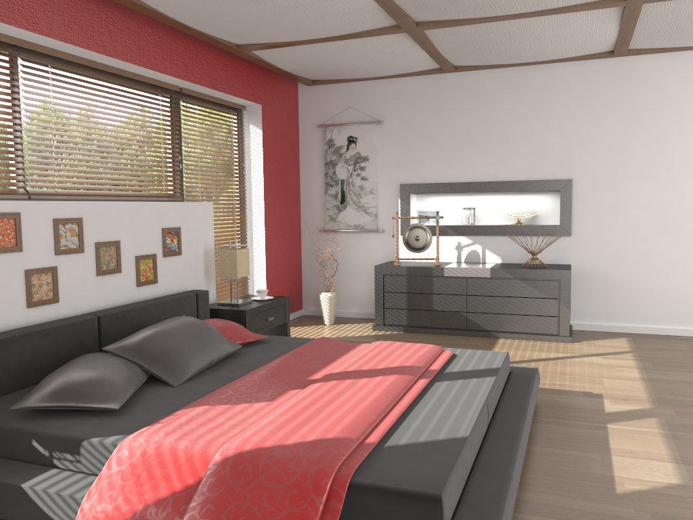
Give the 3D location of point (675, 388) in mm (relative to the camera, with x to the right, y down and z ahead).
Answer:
(2038, 794, 3716)

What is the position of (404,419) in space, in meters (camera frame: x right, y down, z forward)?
(0.23, 0.63, 2.36)

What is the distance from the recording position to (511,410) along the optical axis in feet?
9.19

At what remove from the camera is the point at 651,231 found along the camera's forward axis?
5.21m

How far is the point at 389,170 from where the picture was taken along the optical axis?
600cm

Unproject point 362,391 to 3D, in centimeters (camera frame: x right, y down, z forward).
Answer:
(7, 56, 256)

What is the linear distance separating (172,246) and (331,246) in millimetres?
2340

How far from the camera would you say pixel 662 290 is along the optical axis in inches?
205

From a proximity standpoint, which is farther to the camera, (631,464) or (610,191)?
(610,191)

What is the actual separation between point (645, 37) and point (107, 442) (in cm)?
444

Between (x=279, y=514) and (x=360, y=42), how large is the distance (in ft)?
11.8

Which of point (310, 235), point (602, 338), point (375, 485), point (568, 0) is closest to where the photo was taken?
point (375, 485)

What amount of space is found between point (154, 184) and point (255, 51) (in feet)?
4.38

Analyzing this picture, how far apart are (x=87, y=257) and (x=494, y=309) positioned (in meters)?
3.29

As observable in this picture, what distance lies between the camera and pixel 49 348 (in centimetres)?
300

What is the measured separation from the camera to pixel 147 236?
3957 millimetres

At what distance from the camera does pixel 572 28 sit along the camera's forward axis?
13.5 feet

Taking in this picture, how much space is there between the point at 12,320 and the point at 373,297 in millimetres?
3712

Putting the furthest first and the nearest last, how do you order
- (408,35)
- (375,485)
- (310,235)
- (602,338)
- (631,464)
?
1. (310,235)
2. (602,338)
3. (408,35)
4. (631,464)
5. (375,485)

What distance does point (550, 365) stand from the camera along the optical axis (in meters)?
4.29

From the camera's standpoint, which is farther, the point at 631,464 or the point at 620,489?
the point at 631,464

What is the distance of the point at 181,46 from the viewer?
14.5ft

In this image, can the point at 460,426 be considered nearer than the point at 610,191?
Yes
